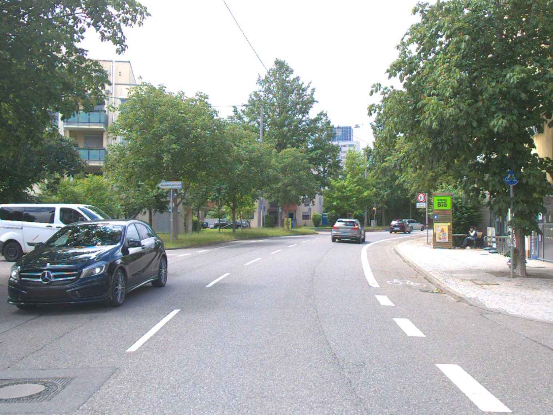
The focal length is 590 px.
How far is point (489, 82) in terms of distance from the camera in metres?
15.4

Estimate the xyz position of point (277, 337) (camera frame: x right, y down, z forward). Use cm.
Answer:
(1, 163, 777)

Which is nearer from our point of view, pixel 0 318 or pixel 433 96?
pixel 0 318

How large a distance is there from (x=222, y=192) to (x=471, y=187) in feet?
86.7

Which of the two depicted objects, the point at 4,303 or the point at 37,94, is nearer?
the point at 4,303

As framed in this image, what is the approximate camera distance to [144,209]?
41.3 metres

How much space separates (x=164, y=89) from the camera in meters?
33.3

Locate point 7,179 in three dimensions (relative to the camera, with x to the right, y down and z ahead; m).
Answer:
(-14.08, -1.38, 31.05)

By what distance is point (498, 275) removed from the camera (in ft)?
56.2

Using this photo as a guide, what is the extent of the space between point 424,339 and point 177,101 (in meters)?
29.4

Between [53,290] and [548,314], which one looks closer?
[53,290]

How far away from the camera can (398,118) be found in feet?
55.1

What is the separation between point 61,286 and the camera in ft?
31.1

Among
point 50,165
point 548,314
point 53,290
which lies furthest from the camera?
point 50,165

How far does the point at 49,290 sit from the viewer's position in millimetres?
9445

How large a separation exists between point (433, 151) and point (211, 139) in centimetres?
1966

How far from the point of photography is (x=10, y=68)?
13150 millimetres

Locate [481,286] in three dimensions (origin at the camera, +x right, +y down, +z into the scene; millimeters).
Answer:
(5145, 1890, 14705)

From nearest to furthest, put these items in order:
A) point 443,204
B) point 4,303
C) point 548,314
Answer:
point 548,314
point 4,303
point 443,204

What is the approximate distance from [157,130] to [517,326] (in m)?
24.1

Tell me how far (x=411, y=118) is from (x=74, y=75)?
9038 mm

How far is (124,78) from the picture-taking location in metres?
52.5

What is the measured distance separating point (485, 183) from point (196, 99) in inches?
880
